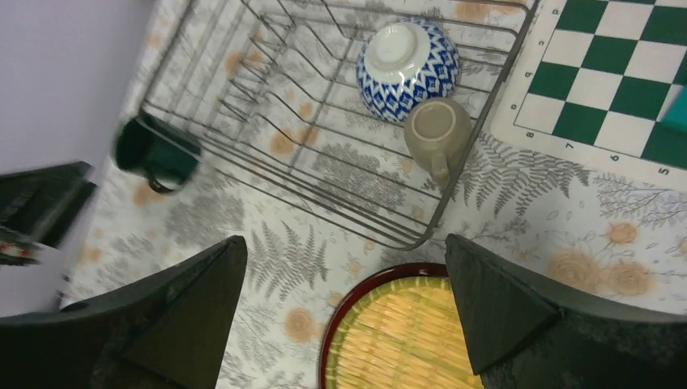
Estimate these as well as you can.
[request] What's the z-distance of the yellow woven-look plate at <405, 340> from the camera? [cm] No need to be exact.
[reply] 30
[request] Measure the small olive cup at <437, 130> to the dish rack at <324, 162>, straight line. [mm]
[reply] 174
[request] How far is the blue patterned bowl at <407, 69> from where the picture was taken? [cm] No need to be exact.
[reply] 34
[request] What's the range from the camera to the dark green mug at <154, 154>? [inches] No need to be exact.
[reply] 18
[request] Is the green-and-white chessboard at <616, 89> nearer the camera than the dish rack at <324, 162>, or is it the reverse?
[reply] green-and-white chessboard
